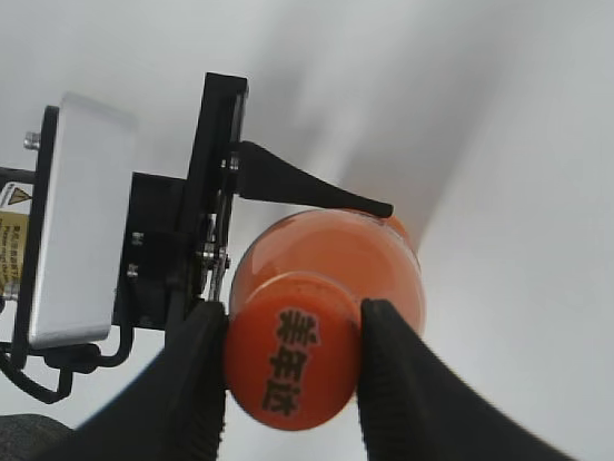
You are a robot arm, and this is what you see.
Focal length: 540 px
the label near <5, 244> lateral displacement from the jaws (centimeters; count left as positive) = 11.1
approach-axis distance from the gripper tips to the label near <5, 244> (centimeters) = 9.6
